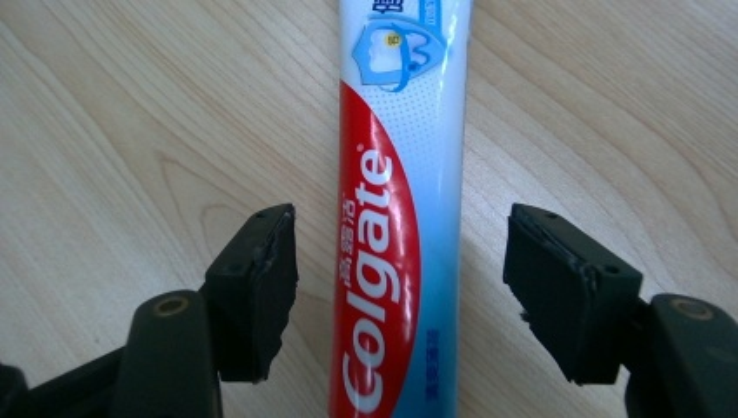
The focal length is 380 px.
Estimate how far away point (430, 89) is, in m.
0.12
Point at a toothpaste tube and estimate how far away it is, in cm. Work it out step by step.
Position in the image: (402, 35)
Edge pixels: (340, 207), (458, 210)
Size in pixels = √((458 − 340)² + (210 − 207)²) = 118 px
Actual size ≈ 3.5 cm
Distance from the camera = focal length × actual size ÷ size in pixels = 380 × 3.5 ÷ 118 = 11.3 cm
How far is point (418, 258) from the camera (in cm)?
10.6
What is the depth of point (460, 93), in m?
0.12
